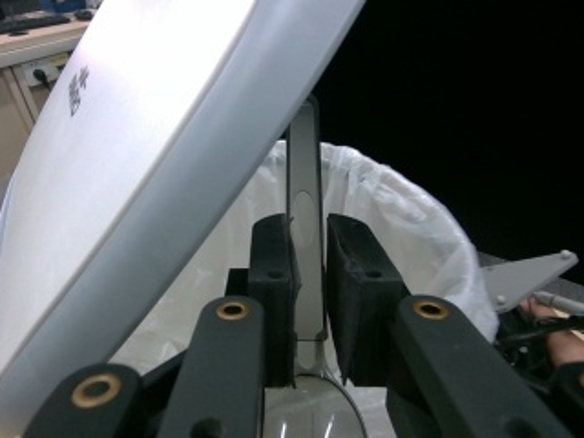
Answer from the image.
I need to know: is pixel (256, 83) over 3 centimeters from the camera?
Yes.

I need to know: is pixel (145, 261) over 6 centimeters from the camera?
Yes.

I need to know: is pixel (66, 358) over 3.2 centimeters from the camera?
Yes.

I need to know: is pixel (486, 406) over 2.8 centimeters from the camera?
Yes.

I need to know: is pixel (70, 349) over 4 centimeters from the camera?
Yes.

